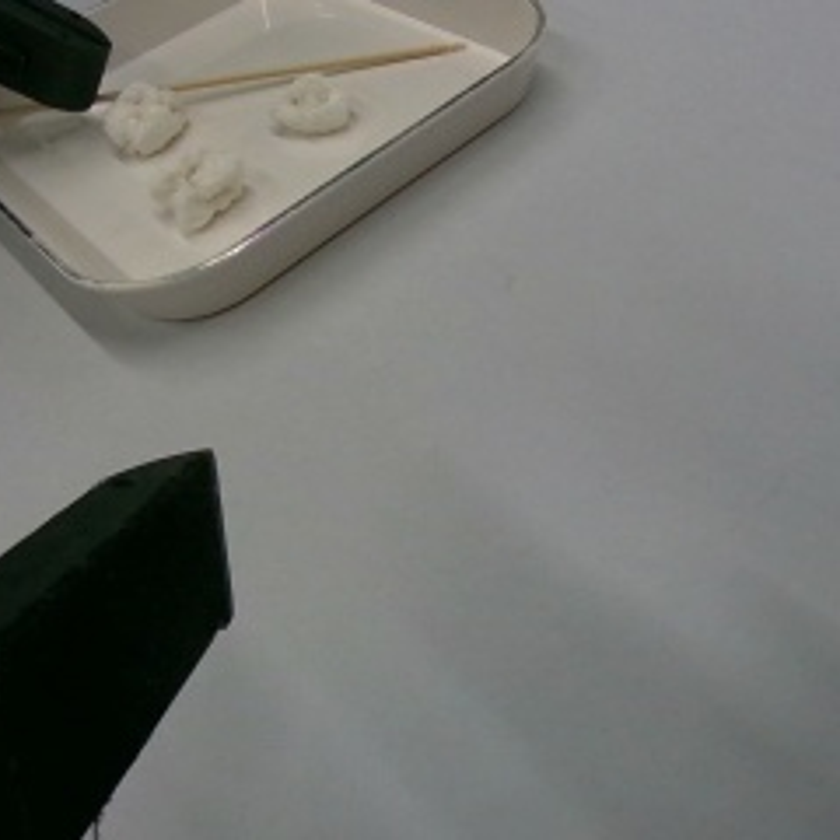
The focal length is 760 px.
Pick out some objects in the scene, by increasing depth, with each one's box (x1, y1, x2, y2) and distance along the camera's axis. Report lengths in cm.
1. white cotton ball: [150, 150, 245, 234]; 20.0 cm
2. white cotton ball: [273, 74, 354, 136]; 21.8 cm
3. white cotton ball: [105, 84, 189, 158]; 22.1 cm
4. wooden stick: [0, 42, 466, 116]; 24.4 cm

